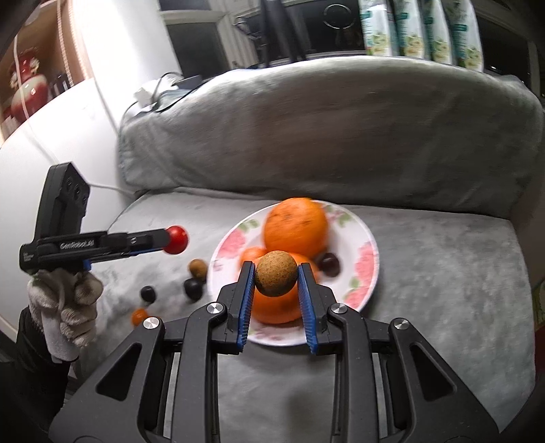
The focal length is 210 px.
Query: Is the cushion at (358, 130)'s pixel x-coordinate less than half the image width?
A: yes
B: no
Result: B
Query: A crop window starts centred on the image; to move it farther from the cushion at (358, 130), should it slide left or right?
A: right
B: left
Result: B
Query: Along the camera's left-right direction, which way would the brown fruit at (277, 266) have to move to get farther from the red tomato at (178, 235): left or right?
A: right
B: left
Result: A
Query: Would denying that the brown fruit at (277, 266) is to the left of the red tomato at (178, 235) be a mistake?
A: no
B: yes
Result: A
